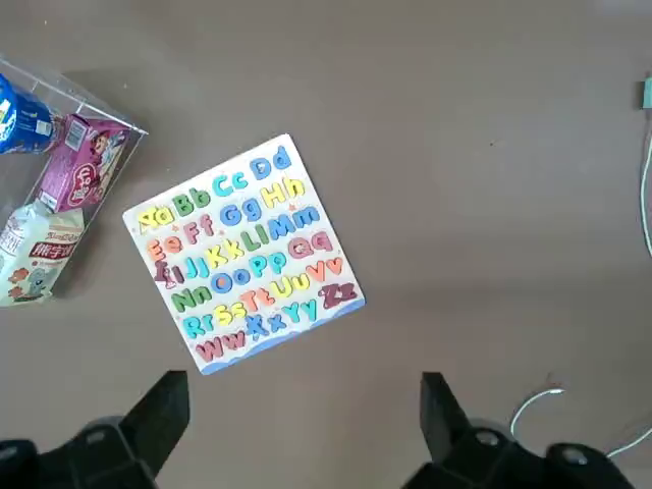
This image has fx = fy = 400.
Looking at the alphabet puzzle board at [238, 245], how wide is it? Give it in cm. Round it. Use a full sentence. In reality, the alphabet puzzle board at [238, 245] is 30 cm wide.
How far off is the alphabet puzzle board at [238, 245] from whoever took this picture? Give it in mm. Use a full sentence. The alphabet puzzle board at [238, 245] sits 634 mm from the camera.
